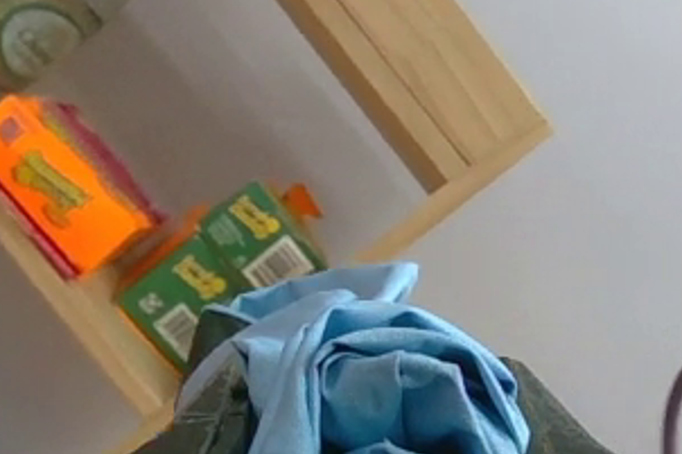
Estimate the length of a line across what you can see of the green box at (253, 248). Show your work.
Real size ~ 5.0 cm
Endpoints: (229, 267), (296, 217)
Size in pixels = sqrt((296 - 229)**2 + (267 - 217)**2) = 84 px
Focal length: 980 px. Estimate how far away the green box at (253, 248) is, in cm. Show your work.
Depth = focal length * real size / size in pixels = 980 * 5.0 / 84 = 58.3 cm
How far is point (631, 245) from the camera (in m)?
0.791
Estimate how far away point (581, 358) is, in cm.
79.4
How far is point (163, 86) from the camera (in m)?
0.798
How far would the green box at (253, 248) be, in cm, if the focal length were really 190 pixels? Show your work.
Depth = focal length * real size / size in pixels = 190 * 5.0 / 84 = 11.3 cm
